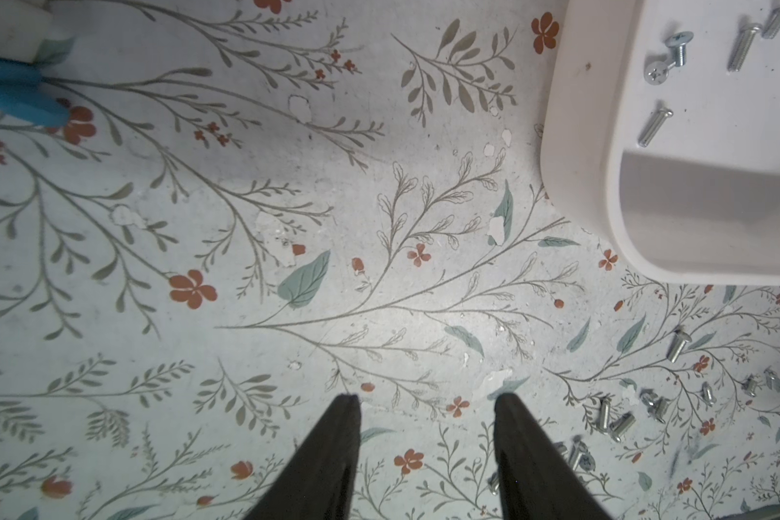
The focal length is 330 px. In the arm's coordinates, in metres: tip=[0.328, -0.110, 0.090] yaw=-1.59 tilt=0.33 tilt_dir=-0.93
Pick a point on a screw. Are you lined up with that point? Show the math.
Screw: pixel (747, 34)
Where the gripper would land: (393, 281)
Gap right in the image ≈ 0.205 m
Gap up in the image ≈ 0.124 m
Image right, in the arm's axes = (cos(yaw), sin(yaw)) = (cos(-1.59), sin(-1.59)) = (-0.019, -1.000)
Image up, in the arm's axes = (-sin(yaw), cos(yaw)) = (1.000, -0.019)
Move = gap right × image right + gap up × image up = 0.205 × (-0.019, -1.000) + 0.124 × (1.000, -0.019) = (0.120, -0.207) m
New position = tip + move = (0.328, -0.110) + (0.120, -0.207) = (0.448, -0.317) m
Length of the move = √(0.120² + (-0.207)²) = 0.239 m
Lined up (within 0.02 m)? 0.239 ≥ 0.02, so no
